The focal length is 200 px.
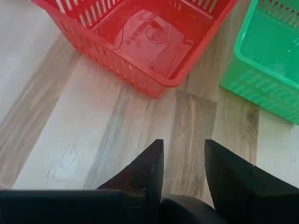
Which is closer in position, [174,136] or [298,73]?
[174,136]

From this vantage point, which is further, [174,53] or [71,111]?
[174,53]

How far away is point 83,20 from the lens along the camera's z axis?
0.17 m

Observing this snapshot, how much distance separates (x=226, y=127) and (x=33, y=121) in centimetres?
14.4

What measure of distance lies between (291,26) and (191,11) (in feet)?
0.38

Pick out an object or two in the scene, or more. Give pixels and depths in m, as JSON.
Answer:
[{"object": "white packet", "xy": [155, 40], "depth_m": 0.180}]

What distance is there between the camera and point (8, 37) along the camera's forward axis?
162 mm

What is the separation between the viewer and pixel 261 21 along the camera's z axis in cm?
20.3

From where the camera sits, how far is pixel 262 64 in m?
0.18

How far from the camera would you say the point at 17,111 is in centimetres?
14.6

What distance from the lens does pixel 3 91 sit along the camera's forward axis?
149 millimetres

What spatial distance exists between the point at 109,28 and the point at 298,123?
186mm

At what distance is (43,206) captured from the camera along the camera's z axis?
0.118 ft

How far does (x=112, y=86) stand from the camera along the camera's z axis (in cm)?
16.1

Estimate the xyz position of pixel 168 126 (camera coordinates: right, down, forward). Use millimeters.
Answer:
(16, 11, 156)

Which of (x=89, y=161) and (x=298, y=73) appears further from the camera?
(x=298, y=73)

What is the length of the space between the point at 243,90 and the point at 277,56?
70 mm

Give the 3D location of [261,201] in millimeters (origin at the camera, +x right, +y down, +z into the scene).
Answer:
(30, 24, 51)
